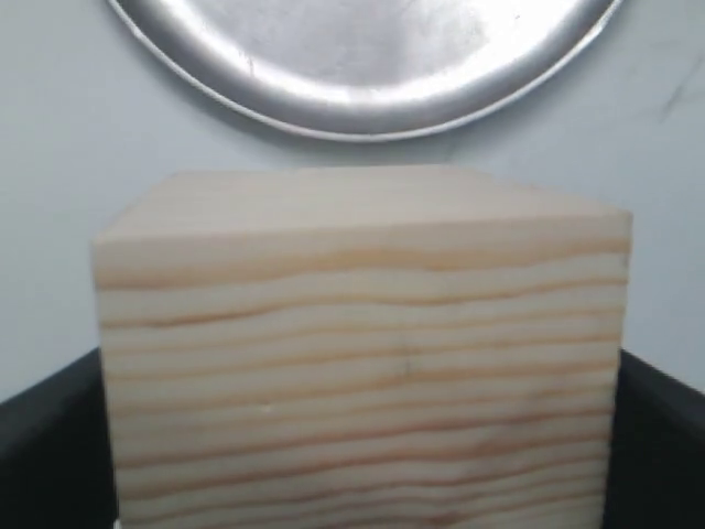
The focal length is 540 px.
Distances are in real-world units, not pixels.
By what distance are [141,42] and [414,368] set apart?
22.7 cm

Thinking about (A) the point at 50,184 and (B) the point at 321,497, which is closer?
(B) the point at 321,497

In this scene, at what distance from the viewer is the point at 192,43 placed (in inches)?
9.62

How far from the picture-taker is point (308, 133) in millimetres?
246

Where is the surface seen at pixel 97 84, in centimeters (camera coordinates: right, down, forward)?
(-11.5, -7.1, 24.8)

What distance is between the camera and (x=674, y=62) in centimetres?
24.9

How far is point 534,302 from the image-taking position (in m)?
0.076

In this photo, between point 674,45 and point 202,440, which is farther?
point 674,45

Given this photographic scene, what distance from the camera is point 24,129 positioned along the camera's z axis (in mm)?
250

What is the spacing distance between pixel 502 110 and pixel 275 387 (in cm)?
21.0

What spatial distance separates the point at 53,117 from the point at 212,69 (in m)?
0.076

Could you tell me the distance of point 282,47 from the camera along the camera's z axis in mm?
246

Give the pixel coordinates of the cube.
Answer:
(364, 330)

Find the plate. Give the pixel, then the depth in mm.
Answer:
[364,65], 247 mm

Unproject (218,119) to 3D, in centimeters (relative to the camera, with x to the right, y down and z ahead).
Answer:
(-6.1, -5.6, 25.1)

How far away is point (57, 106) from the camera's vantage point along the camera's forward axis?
249 millimetres

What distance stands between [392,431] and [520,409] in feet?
0.063

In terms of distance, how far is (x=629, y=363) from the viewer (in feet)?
0.288
